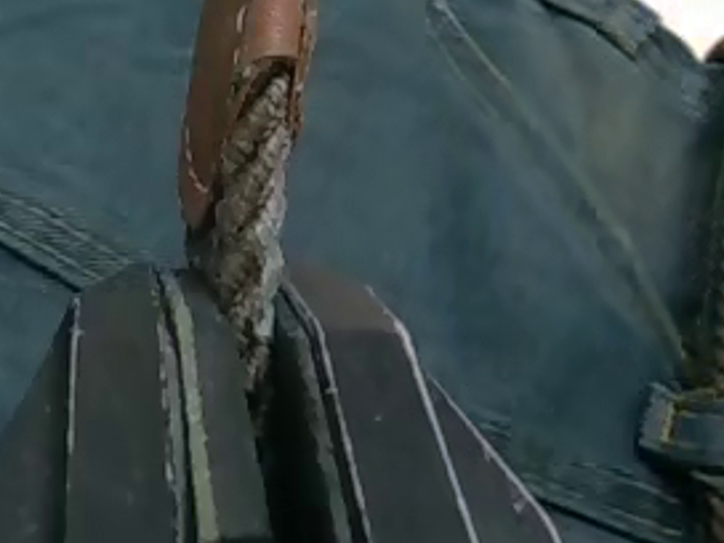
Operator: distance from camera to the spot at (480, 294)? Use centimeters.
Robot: 21.1cm
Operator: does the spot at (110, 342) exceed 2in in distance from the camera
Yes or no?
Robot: Yes
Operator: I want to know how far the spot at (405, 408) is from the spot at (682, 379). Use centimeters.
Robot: 15.6cm
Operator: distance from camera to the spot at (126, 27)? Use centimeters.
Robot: 21.2cm
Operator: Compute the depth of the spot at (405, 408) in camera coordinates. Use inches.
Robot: 2.8in
